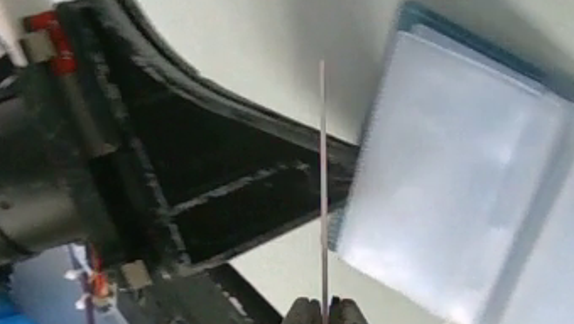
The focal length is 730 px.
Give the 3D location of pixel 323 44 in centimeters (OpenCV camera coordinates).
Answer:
(1.6, -4.8, 30.5)

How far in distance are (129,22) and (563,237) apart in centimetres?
16.6

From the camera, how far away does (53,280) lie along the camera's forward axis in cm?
71.0

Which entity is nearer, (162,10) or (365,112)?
(365,112)

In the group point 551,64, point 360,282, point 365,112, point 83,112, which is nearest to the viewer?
point 551,64

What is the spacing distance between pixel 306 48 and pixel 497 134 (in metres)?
0.106

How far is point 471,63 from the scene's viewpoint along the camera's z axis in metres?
0.242

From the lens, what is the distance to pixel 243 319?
0.409m

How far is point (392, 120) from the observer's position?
0.278m

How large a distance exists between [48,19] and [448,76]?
0.133 metres

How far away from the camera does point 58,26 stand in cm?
24.2

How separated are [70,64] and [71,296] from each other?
474 millimetres

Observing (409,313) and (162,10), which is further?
(162,10)

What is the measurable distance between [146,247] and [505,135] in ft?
0.422

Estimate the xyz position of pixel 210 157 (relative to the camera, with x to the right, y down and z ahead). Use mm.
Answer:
(-26, -1, 256)

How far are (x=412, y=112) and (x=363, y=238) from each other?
6.4 centimetres

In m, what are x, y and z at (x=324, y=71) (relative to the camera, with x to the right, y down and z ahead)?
(0.016, -0.037, 0.307)

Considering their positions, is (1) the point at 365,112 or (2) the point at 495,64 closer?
(2) the point at 495,64

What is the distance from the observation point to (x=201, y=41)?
0.388 m

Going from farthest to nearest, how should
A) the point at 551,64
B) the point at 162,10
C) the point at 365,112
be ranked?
1. the point at 162,10
2. the point at 365,112
3. the point at 551,64

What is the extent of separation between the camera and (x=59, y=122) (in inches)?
9.45

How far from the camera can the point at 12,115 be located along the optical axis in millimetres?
252

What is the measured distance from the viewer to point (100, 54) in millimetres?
247
